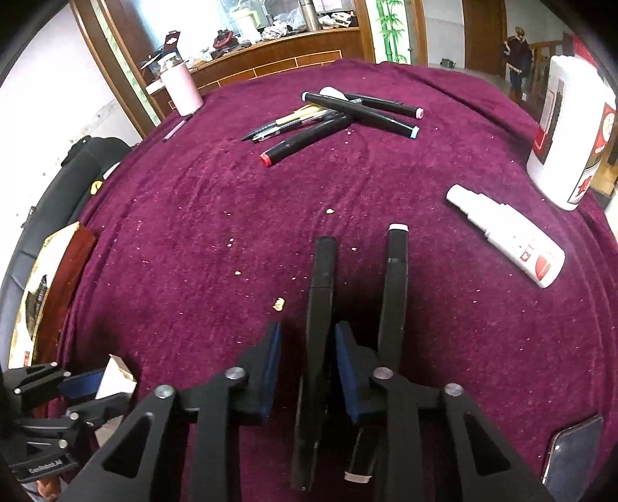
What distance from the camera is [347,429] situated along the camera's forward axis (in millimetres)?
99

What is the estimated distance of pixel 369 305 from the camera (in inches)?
5.21

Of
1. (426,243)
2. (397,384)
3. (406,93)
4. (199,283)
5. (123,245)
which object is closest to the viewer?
(397,384)

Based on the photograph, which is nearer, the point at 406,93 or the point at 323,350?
the point at 323,350

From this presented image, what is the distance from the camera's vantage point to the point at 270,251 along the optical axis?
168 millimetres

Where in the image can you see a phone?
[571,452]

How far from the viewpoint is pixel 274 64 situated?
2.553 feet

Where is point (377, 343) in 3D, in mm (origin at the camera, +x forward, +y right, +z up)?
(110, 36, -38)

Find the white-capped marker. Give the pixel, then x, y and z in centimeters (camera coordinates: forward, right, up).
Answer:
(395, 278), at (12.2, 4.9, -0.6)

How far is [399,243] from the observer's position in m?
0.13

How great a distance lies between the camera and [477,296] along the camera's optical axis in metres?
0.12

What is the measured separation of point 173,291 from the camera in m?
0.17

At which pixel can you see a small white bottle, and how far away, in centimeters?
[505,239], 11.1 centimeters

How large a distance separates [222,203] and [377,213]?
14.0 cm

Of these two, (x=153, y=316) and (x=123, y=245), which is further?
(x=123, y=245)

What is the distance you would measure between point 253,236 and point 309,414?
131 mm

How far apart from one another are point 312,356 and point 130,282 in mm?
197

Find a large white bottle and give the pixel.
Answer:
[567,135]

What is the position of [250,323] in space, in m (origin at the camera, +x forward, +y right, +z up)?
(0.143, -0.035, -0.035)

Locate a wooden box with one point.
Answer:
[65,278]

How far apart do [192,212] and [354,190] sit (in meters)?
0.16

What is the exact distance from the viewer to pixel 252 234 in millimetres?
180
